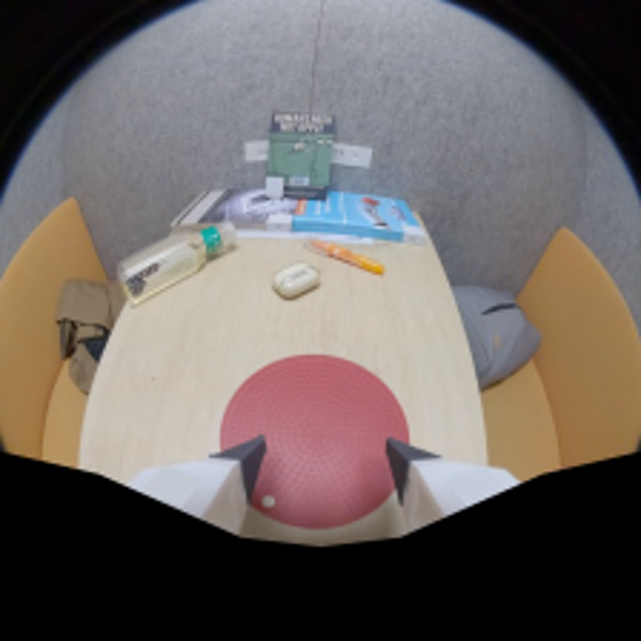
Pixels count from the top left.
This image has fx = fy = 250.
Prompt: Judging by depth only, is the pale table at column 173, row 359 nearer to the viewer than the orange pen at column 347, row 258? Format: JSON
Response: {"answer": true}

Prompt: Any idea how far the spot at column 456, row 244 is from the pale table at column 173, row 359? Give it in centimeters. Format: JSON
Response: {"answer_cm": 72.1}

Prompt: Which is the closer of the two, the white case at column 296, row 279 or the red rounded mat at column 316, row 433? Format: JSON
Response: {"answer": "red rounded mat"}

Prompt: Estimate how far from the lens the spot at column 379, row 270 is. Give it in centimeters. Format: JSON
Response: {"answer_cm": 36.2}

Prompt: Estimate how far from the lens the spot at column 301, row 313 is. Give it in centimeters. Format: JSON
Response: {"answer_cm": 30.5}

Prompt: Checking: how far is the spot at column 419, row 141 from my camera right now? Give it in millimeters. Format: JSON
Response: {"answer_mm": 423}

